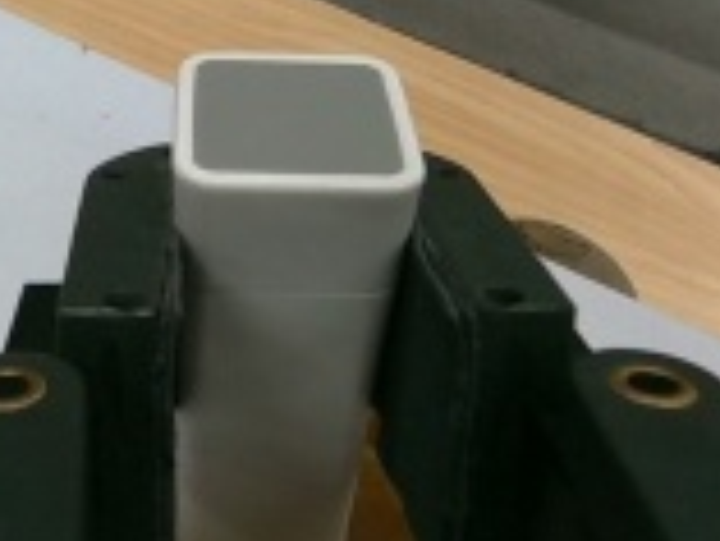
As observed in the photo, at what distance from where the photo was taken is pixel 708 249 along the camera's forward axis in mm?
323

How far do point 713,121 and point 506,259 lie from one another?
149.9cm

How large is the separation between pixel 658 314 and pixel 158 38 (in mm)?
170

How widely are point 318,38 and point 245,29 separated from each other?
1.01 inches

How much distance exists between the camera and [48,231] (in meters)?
0.232

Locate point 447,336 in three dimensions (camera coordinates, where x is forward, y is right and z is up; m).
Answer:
(0.081, 0.006, -0.005)

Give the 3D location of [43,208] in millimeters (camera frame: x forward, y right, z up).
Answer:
(236, -77, 15)

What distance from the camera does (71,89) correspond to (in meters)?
0.264

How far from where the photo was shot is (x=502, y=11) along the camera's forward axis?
152.6cm

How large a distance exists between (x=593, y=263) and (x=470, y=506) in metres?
0.221

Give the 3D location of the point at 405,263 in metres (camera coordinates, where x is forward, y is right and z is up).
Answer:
(0.090, 0.004, 0.001)

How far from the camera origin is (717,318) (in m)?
0.305

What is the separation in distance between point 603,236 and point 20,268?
175 mm

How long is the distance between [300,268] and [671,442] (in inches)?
1.28

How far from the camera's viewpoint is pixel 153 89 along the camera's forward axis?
272 mm

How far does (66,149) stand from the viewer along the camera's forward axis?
0.820 feet

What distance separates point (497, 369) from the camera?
7.9 centimetres

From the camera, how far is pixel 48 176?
24.2cm
